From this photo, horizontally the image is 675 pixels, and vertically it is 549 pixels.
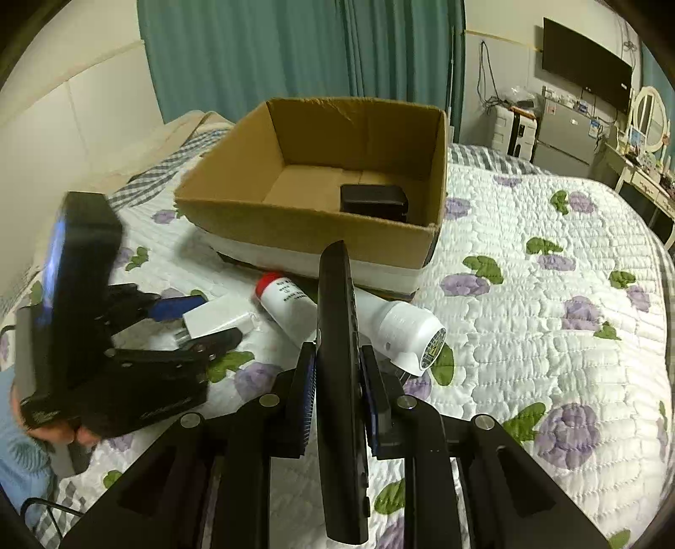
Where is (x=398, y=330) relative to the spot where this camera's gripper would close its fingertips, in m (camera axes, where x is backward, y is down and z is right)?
(-0.041, -0.006, 0.040)

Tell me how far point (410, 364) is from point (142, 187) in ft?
1.74

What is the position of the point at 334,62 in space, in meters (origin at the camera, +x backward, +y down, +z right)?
(-1.433, -1.659, -0.022)

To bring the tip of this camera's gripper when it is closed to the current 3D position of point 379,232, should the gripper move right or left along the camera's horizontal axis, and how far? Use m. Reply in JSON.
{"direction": "right", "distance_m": 0.025}

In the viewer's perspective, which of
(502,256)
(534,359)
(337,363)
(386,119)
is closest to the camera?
(337,363)

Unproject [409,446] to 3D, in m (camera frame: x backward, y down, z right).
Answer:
(-0.063, 0.047, 0.021)

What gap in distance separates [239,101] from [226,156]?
1194 mm

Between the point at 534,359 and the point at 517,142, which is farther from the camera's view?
the point at 517,142

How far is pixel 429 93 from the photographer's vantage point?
4.946ft

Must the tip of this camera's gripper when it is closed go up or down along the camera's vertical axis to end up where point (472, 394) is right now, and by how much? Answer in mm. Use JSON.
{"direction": "down", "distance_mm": 39}

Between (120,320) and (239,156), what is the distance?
0.694 feet

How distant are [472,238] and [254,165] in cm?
26.9

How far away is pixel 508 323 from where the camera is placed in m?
0.17

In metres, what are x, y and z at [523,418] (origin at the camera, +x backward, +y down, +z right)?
(-0.116, 0.084, 0.117)

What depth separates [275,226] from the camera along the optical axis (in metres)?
0.18

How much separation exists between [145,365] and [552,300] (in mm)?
293

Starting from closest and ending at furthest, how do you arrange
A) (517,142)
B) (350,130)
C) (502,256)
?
1. (502,256)
2. (350,130)
3. (517,142)

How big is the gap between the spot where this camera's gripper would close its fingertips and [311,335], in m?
0.07

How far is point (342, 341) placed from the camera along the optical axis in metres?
0.10

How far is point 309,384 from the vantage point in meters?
0.09

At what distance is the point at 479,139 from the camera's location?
152.1cm

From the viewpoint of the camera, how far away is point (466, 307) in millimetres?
200

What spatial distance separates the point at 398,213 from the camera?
0.23 m

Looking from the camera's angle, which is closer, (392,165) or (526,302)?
(526,302)

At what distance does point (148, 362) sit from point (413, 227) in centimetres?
17.2

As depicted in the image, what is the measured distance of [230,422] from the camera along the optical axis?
71 millimetres

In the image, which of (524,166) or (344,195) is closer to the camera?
(344,195)
